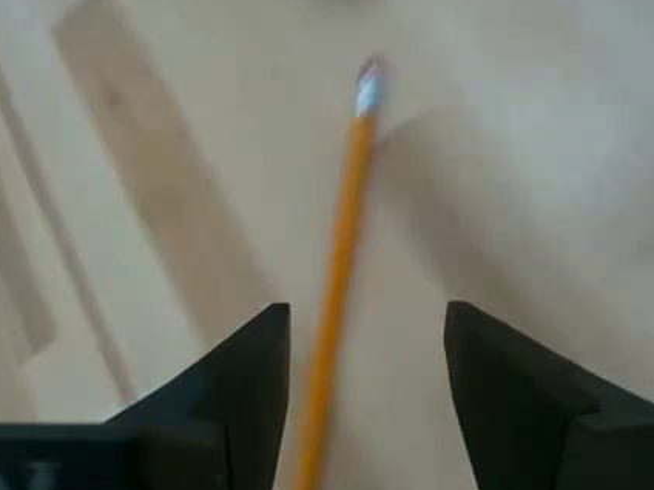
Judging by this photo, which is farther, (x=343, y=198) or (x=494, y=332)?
(x=343, y=198)

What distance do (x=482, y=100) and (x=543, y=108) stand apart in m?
0.021

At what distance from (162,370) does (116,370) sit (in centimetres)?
2.5

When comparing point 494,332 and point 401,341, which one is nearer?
point 494,332

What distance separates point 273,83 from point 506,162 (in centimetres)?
9.9

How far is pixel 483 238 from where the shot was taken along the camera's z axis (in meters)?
0.174

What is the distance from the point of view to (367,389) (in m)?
0.182

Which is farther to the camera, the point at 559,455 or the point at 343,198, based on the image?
the point at 343,198

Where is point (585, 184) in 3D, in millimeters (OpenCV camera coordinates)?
(84, -20, 165)

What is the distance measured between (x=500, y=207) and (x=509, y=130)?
0.027 meters

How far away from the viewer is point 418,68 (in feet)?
0.614

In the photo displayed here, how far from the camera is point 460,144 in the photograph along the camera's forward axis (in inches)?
7.06

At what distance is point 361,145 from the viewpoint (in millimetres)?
190

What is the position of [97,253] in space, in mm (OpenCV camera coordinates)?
(-108, 4, 229)

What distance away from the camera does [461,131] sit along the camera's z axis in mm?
179

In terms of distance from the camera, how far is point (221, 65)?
217mm

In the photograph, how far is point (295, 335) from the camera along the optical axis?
0.633 ft

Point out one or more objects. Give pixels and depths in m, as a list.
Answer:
- pencil (341,250): 0.187 m
